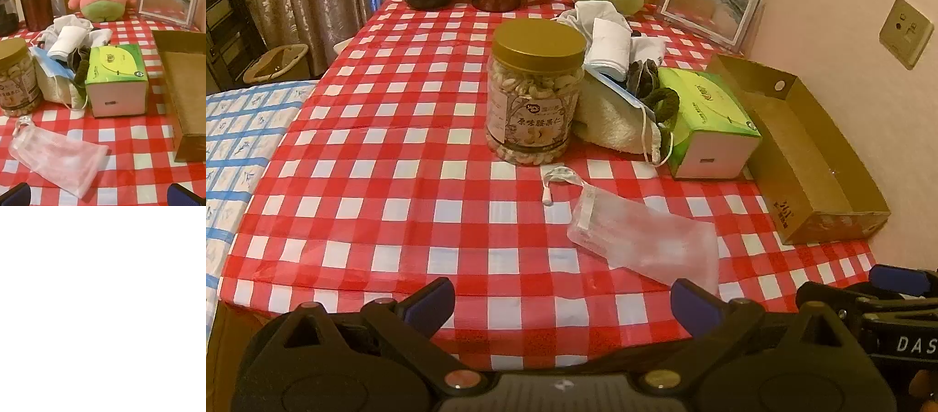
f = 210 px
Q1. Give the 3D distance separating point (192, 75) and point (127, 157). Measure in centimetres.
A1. 26.4 centimetres.

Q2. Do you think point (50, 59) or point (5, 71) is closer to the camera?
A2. Point (5, 71).

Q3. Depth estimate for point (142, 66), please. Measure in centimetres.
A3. 34.9 centimetres.

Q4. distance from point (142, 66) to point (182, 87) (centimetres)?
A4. 12.8 centimetres.

